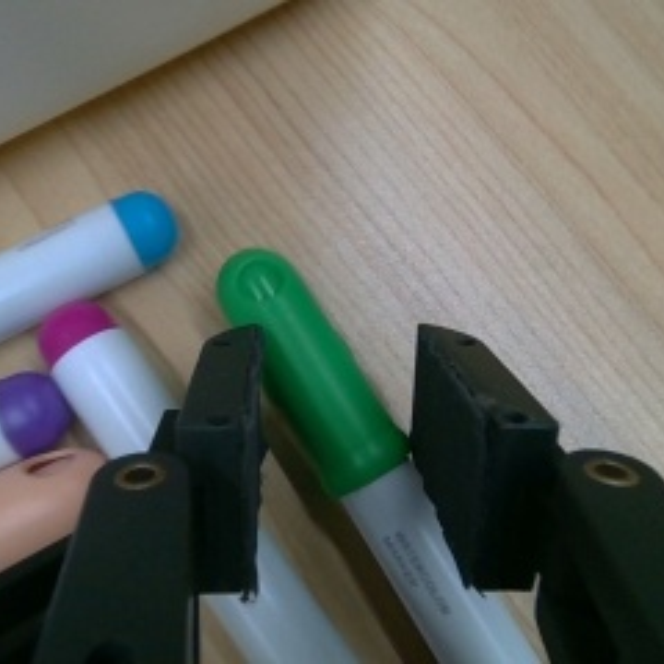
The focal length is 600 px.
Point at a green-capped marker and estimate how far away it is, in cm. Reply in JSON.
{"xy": [319, 385], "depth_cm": 9.0}
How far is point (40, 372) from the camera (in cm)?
10.6
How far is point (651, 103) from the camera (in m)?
0.14
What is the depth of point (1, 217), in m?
0.12
